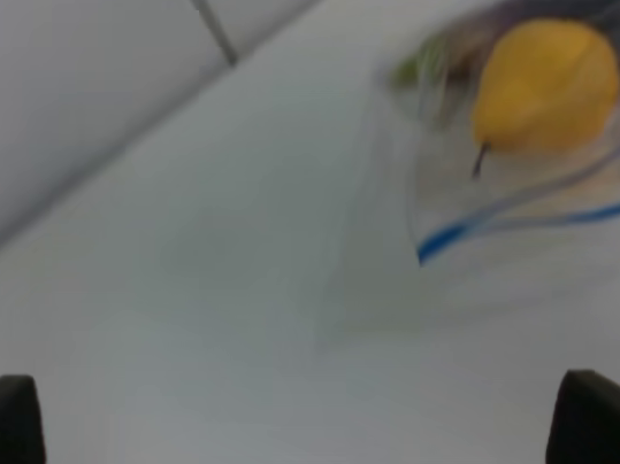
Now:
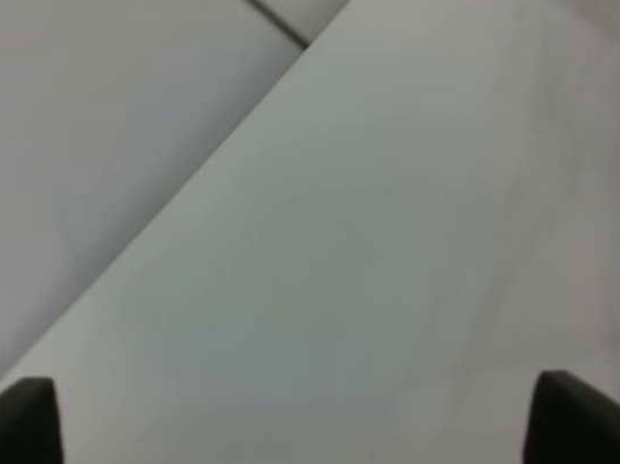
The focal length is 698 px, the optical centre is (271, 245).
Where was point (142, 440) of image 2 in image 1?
[164, 284]
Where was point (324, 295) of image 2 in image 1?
[276, 217]
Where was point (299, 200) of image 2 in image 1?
[266, 170]
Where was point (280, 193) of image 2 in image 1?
[256, 166]
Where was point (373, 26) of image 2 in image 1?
[311, 93]
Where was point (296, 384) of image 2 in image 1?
[259, 257]
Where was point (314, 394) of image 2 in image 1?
[268, 262]
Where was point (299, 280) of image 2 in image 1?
[263, 209]
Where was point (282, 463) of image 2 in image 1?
[250, 292]
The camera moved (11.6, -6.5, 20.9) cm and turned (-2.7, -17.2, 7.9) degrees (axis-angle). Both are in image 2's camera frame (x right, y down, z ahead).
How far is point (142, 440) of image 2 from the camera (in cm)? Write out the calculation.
Match in image 1: (164, 284)
Lens distortion: small
With the camera's turn undone = (164, 284) rotated by (2.7, 17.2, -7.9) degrees = (379, 251)
Disparity in x = 379 - 142 = 237 px
Pixels from centre = 379 - 271 = 108 px
Depth = (focal length · move right - pixels from centre · move ahead) / disparity = (698 · 11.6 - 108 · 20.9) / 237 = (8096.8 - 2257.2) / 237 = 5839.6 / 237 = 24.6 cm
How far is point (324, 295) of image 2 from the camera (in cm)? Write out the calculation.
Match in image 1: (276, 217)
Lens distortion: small
With the camera's turn undone = (276, 217) rotated by (2.7, 17.2, -7.9) degrees = (486, 166)
Disparity in x = 486 - 324 = 162 px
Pixels from centre = 486 - 271 = 215 px
Depth = (focal length · move right - pixels from centre · move ahead) / disparity = (698 · 11.6 - 215 · 20.9) / 162 = (8096.8 - 4493.5) / 162 = 3603.3 / 162 = 22.2 cm
